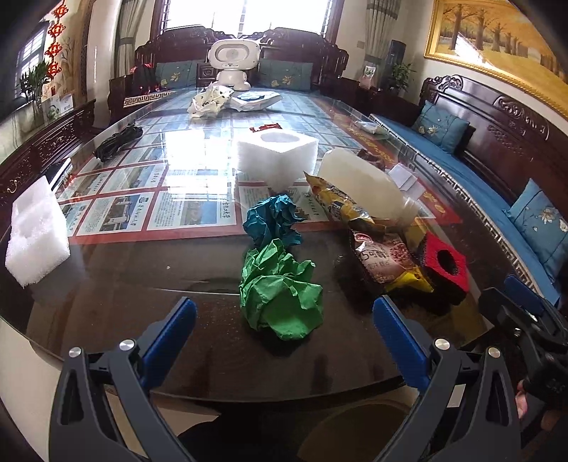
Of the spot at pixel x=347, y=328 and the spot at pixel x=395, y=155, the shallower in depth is the spot at pixel x=347, y=328.
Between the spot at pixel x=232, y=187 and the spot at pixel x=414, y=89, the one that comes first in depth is the spot at pixel x=232, y=187.
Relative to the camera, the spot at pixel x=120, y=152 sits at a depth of 30.8cm.
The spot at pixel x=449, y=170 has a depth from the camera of 84.6cm.
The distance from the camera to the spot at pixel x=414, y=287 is 16.6cm.
